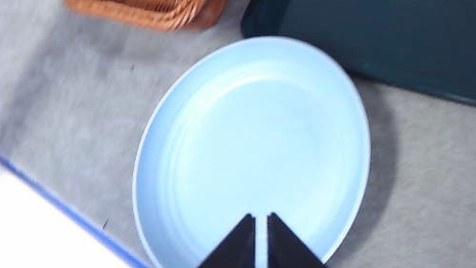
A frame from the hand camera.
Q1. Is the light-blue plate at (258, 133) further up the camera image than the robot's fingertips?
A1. yes

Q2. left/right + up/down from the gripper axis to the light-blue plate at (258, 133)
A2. left by 0.1 cm / down by 6.1 cm

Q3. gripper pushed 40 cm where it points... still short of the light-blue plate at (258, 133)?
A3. no

